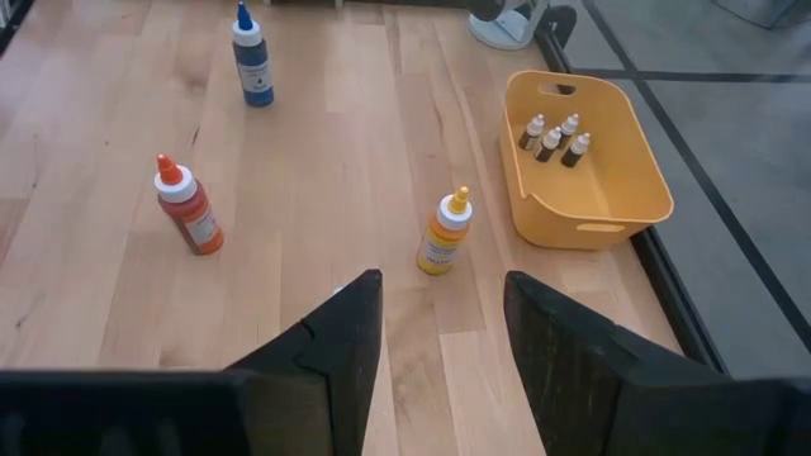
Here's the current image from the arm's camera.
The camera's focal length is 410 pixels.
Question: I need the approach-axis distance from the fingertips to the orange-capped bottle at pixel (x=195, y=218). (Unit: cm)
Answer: 22.2

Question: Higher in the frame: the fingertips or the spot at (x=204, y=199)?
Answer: the spot at (x=204, y=199)

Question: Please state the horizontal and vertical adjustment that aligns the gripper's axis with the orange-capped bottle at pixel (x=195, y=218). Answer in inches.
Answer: 7.2 left, 2.3 down

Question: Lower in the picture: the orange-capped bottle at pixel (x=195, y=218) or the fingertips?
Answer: the fingertips

